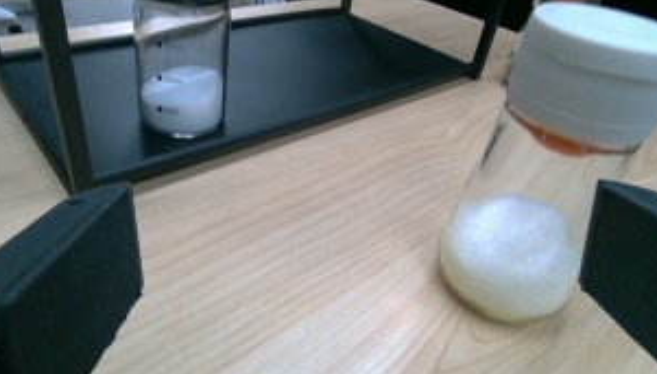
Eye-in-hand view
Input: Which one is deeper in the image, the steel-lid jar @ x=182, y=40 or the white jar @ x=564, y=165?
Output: The more distant is the steel-lid jar.
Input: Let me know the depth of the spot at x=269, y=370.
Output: It's about 19.8 centimetres away.
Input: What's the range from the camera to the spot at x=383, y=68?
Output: Its depth is about 48.4 centimetres.
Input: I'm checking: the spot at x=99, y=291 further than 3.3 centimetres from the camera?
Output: yes
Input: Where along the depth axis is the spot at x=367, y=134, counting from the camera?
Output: The spot at x=367, y=134 sits about 39.0 centimetres away.
